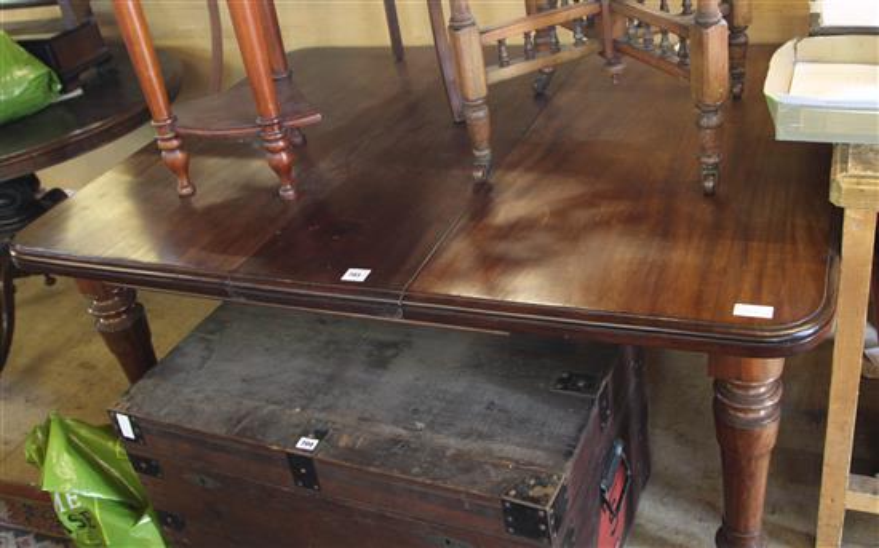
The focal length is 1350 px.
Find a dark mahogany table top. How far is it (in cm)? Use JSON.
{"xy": [499, 246], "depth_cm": 223.4}
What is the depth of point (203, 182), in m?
2.670
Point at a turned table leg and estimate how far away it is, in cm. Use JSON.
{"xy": [120, 325], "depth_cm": 265.4}
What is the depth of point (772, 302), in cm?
199.4
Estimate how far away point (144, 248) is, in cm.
244.8
